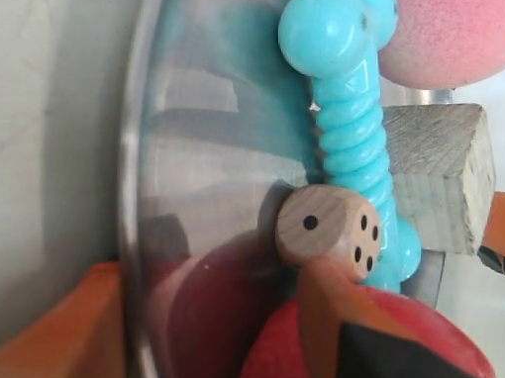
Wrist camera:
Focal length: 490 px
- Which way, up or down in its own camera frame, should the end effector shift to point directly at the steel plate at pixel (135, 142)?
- up
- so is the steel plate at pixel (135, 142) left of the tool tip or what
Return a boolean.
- true
